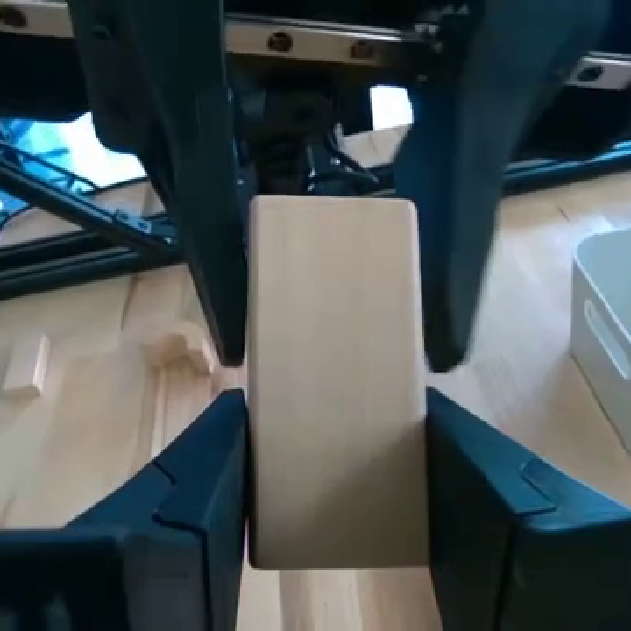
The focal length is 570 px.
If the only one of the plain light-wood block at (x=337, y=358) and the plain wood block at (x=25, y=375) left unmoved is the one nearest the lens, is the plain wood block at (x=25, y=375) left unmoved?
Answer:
No
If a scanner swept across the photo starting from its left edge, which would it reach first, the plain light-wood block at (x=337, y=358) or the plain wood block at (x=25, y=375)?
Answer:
The plain wood block
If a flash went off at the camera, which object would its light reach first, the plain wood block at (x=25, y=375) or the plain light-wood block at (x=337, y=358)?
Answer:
The plain light-wood block
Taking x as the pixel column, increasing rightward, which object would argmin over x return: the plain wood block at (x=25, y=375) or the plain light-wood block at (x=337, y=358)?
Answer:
The plain wood block
